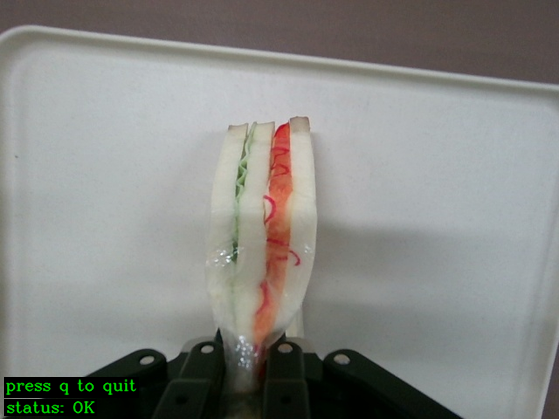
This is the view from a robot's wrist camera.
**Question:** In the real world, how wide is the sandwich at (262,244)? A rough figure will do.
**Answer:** Probably around 4 centimeters.

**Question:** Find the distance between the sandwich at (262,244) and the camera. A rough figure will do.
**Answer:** Somewhere near 14 centimeters.

